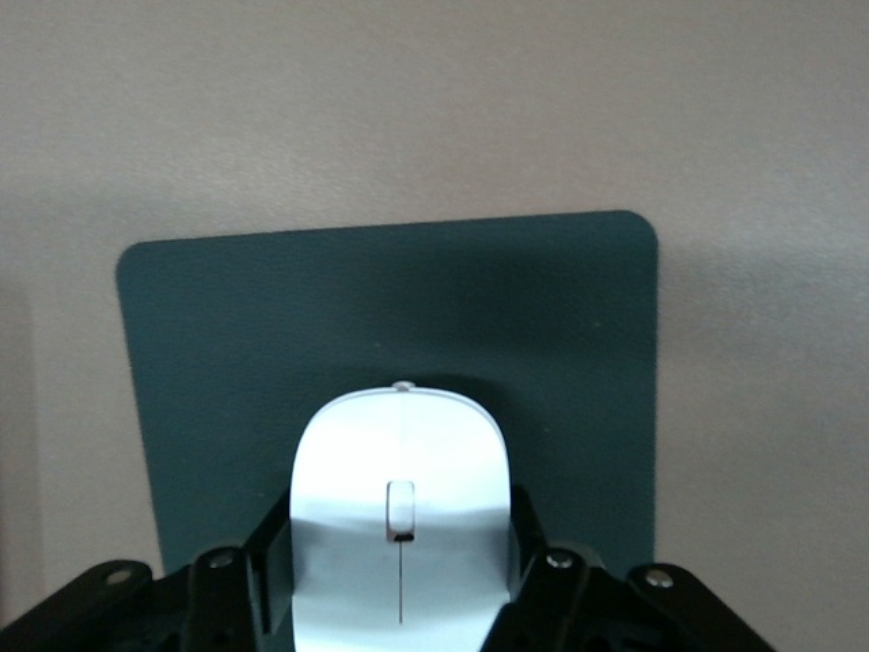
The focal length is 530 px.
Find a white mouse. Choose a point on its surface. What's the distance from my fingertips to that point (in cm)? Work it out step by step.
Where the fingertips would meet: pixel (405, 530), depth: about 16.4 cm
White mouse: pixel (399, 488), depth: about 12.6 cm
Ahead = object depth - fingertip depth = 12.6 - 16.4 = -3.8 cm
Right of the fingertips: about 0.1 cm
Down from the fingertips: about -2.5 cm
Straight-line distance = sqrt(ahead^2 + right^2 + down^2) = sqrt((-3.8)^2 + 0.1^2 + (-2.5)^2) = 4.5 cm
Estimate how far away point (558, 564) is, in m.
0.11
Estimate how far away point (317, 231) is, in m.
0.15
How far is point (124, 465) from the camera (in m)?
0.17
